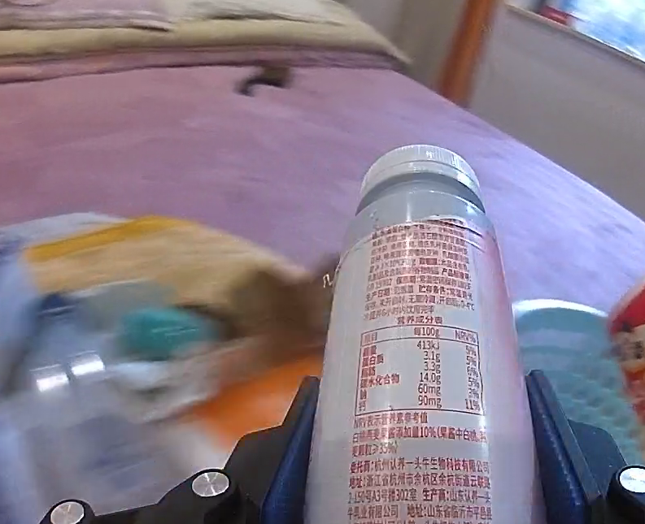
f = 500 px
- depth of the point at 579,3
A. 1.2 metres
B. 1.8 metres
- B
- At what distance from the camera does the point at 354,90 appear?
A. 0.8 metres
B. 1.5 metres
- B
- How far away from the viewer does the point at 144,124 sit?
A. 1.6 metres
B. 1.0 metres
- B
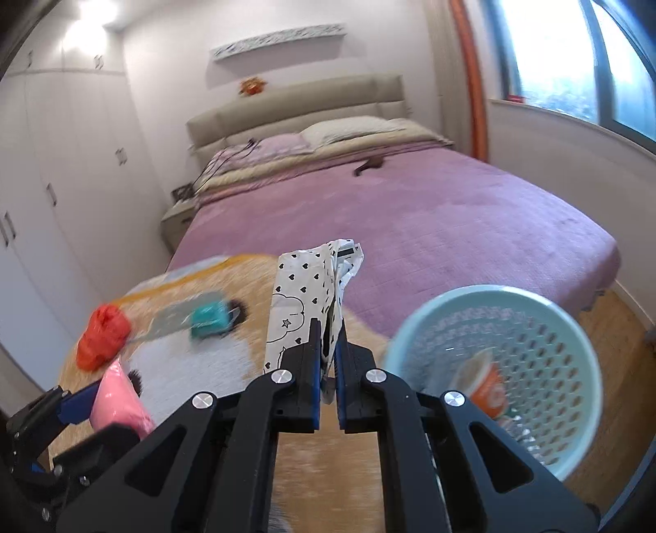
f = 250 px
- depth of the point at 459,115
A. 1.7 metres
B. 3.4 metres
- A
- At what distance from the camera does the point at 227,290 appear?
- 0.3 metres
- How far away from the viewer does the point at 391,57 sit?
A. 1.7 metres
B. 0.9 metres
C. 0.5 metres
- A
